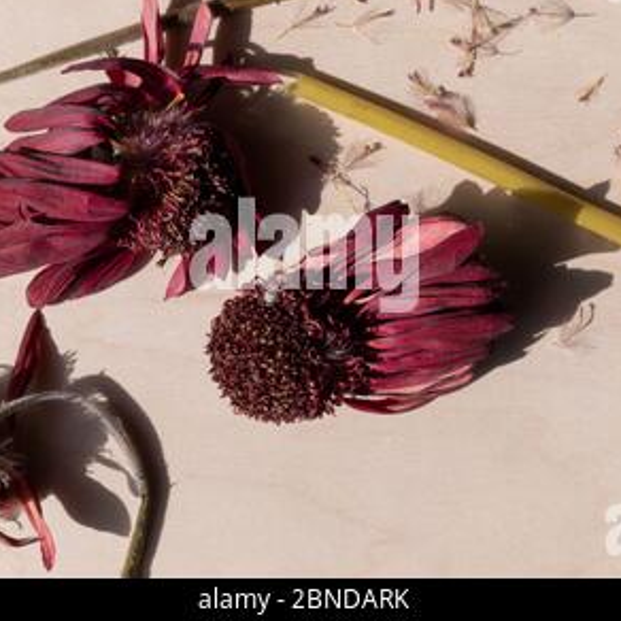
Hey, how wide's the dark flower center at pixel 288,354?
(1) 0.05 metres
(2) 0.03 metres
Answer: 2
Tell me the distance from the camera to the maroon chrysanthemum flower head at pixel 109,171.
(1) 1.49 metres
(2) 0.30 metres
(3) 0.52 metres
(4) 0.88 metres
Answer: 2
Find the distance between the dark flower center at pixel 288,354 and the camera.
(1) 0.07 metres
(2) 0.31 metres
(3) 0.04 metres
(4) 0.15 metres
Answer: 2
